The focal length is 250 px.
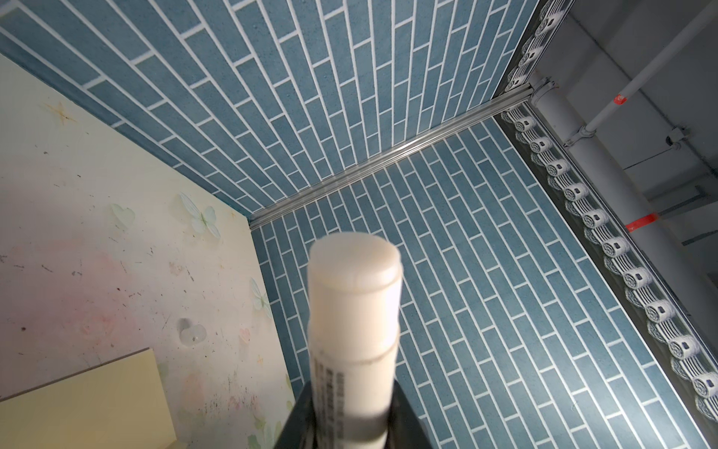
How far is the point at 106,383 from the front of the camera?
26.4 cm

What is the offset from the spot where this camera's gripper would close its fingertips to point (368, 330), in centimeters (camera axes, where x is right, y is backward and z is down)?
(0.5, 4.0, -3.4)

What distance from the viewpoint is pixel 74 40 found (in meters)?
0.324

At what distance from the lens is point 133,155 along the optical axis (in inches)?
16.77

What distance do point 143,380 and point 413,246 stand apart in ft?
2.067

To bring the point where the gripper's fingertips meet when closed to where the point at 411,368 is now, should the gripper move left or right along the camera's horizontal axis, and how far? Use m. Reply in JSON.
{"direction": "right", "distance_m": 0.165}

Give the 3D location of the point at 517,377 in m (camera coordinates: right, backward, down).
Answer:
(0.418, -0.622, 0.304)

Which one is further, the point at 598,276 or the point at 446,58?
the point at 598,276

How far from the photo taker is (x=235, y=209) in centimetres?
75.6

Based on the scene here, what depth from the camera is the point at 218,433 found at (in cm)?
37.7

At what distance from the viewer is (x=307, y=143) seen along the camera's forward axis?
0.631 m

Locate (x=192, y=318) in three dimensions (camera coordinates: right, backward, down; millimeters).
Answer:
(-259, -414, 111)

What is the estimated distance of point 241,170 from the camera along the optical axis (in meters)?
0.626

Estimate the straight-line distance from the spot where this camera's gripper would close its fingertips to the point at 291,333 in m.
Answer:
0.690

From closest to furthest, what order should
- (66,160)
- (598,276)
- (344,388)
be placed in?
(344,388) → (66,160) → (598,276)

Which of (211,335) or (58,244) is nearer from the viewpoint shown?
(58,244)

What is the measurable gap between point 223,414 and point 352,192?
611 mm

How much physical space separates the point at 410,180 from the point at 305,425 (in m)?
0.775

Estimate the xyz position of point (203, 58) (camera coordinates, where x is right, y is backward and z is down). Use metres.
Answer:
(-0.227, -0.392, -0.272)

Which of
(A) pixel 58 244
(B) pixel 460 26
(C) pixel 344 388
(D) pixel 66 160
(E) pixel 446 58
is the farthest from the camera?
(E) pixel 446 58

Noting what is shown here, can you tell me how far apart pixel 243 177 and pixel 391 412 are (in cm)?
67.4

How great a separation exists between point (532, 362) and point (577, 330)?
134 mm

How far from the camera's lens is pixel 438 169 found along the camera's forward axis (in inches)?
30.53

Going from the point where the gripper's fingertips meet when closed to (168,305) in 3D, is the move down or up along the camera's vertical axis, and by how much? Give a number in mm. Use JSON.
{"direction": "down", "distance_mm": 32}

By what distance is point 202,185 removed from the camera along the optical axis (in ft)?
2.044

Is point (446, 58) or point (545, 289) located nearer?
point (446, 58)

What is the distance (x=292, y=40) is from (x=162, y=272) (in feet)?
1.333
